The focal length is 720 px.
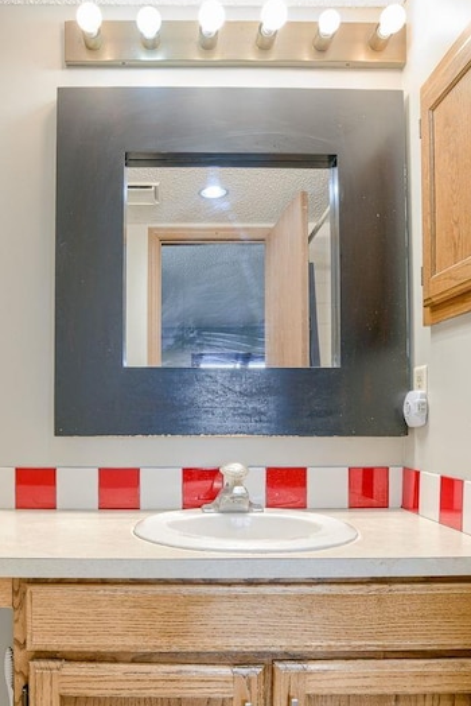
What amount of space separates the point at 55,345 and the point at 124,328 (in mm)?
194

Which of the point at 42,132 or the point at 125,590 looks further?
the point at 42,132

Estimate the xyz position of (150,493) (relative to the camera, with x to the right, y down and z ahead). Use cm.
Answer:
(-24, 39, 196)

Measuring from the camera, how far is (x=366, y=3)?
2.14 meters

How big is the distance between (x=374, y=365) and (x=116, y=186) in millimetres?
864

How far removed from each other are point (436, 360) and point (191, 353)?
64cm

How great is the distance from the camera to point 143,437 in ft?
6.47

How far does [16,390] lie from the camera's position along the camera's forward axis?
1.96m

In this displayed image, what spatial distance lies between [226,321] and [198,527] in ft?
1.86

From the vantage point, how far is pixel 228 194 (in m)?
2.02

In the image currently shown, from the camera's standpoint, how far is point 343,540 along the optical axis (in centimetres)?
149

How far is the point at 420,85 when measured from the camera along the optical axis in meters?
2.00

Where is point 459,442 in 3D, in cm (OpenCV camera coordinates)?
(52, 21, 171)

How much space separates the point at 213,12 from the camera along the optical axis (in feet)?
6.35

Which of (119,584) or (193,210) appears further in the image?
(193,210)

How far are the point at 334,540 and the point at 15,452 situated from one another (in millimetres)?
954

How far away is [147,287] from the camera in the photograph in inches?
77.5

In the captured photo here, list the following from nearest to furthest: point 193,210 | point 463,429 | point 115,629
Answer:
point 115,629 < point 463,429 < point 193,210

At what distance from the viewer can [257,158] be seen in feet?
6.73

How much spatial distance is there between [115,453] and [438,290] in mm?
941

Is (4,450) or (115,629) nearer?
(115,629)

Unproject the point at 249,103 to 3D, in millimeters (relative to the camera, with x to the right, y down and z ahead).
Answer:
(32, -681, 2051)

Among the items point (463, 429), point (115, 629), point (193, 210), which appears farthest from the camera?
point (193, 210)
